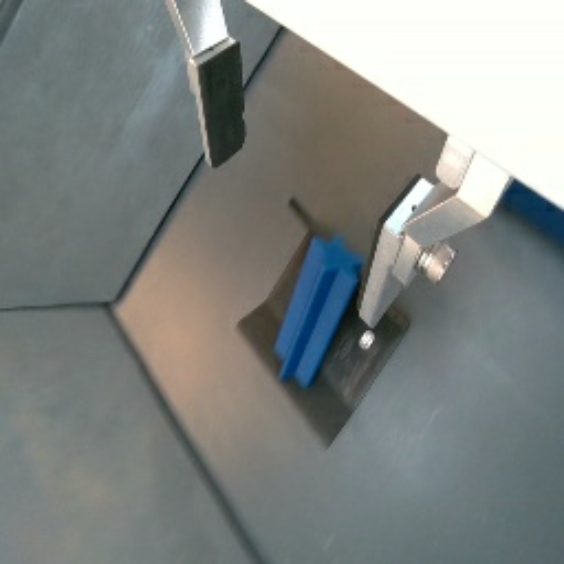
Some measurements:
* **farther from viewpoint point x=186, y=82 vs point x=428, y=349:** point x=186, y=82
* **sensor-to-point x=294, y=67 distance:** 0.387m
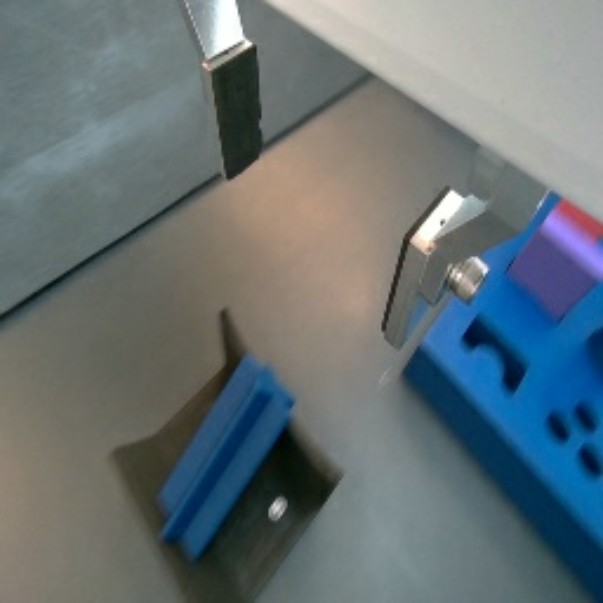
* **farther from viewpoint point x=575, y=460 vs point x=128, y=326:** point x=128, y=326
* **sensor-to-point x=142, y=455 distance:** 0.270m
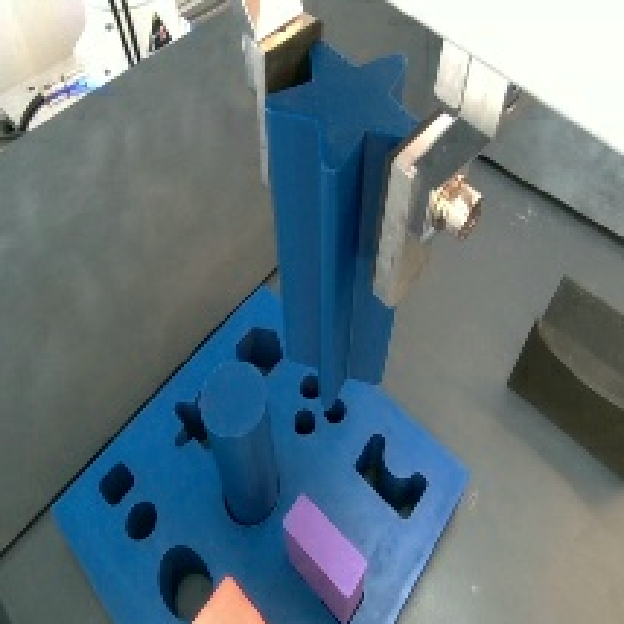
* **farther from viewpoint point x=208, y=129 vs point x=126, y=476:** point x=208, y=129
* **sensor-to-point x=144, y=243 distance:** 0.438m
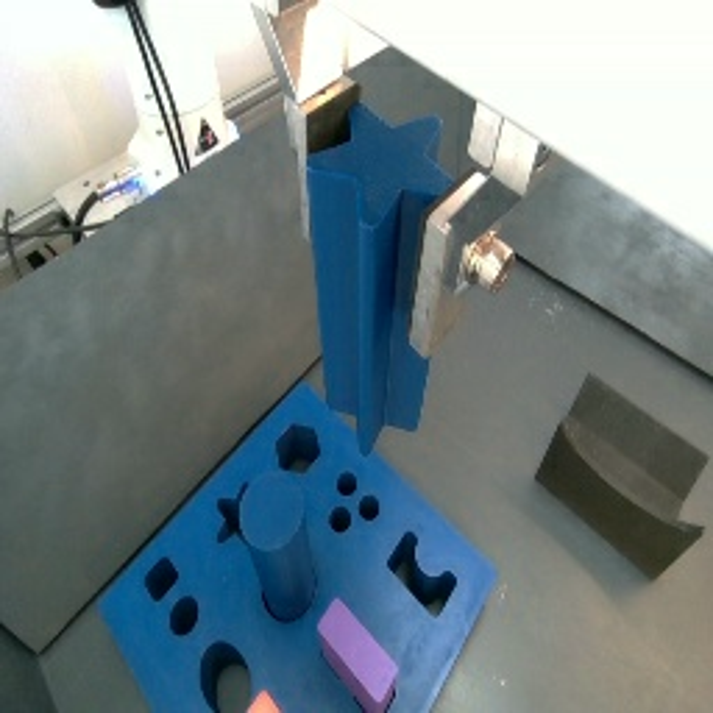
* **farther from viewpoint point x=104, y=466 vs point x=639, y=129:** point x=104, y=466
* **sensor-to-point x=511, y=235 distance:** 0.622m
